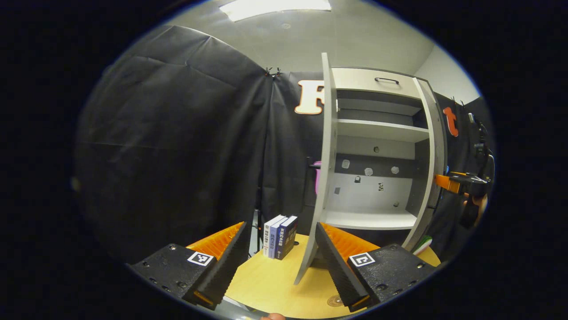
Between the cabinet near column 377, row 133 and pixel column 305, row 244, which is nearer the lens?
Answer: The cabinet near column 377, row 133
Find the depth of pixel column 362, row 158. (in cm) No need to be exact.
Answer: 67 centimeters
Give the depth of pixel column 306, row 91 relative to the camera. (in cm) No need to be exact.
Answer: 82 centimeters
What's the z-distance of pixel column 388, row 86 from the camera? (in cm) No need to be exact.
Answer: 38 centimeters
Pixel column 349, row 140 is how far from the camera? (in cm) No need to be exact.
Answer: 70 centimeters
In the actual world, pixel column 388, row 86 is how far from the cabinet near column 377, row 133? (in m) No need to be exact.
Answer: 0.26 meters
